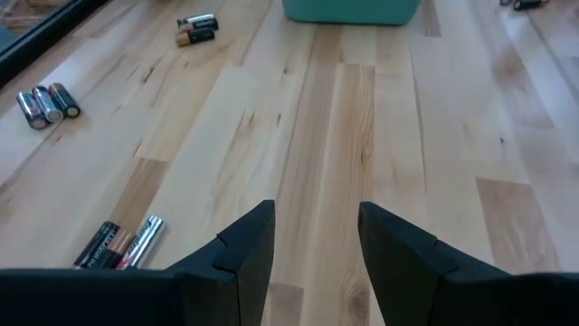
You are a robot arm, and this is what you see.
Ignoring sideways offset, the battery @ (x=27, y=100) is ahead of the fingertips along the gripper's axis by 19.3 cm.
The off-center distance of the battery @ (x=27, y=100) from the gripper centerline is 27.2 cm left.
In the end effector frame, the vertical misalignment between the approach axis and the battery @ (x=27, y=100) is 1.8 cm up.
